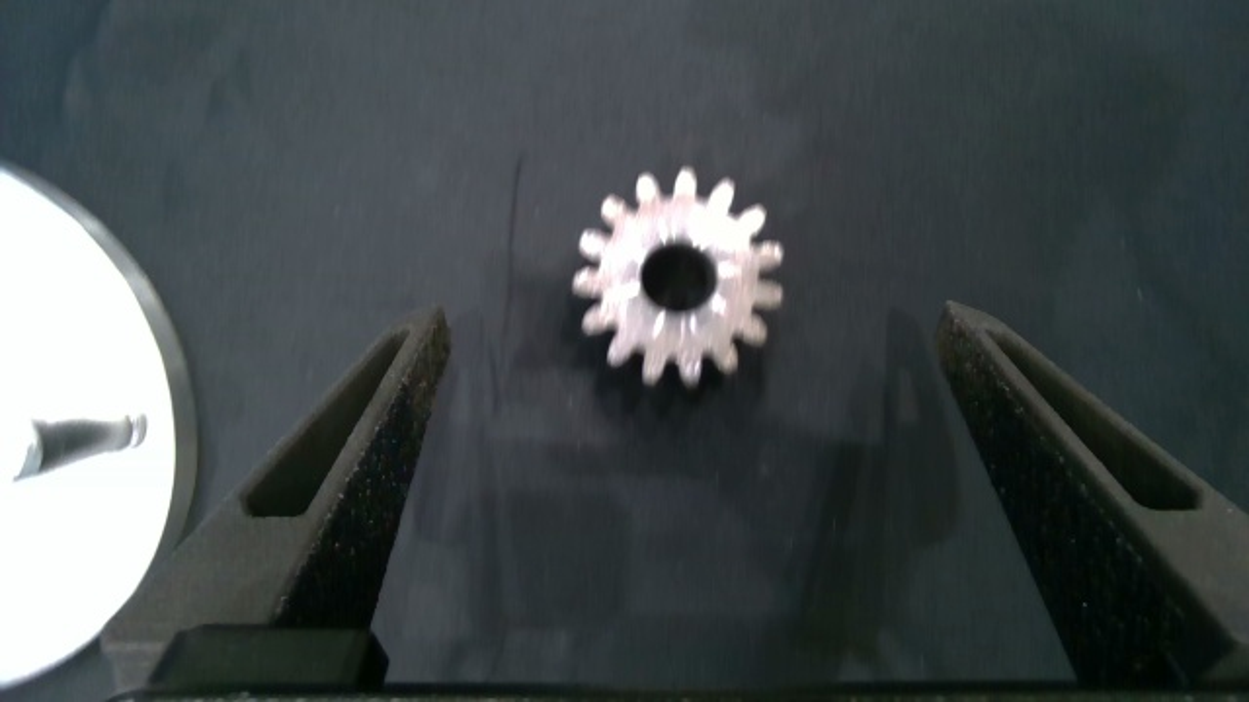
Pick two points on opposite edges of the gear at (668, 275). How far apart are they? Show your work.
Actual span ≈ 3.9 cm
Endpoints: (594, 262), (780, 297)
Apparent span = sqrt((780 - 594)^2 + (297 - 262)^2) = 189 px
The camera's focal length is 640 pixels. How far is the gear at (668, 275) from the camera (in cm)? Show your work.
Depth = focal length * actual span / apparent span = 640 * 3.9 / 189 = 13.2 cm
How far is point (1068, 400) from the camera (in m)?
0.095
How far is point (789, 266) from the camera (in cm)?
15.0
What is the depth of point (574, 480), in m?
0.158
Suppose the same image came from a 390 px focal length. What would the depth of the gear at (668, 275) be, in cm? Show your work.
Depth = focal length * actual span / apparent span = 390 * 3.9 / 189 = 8.0 cm
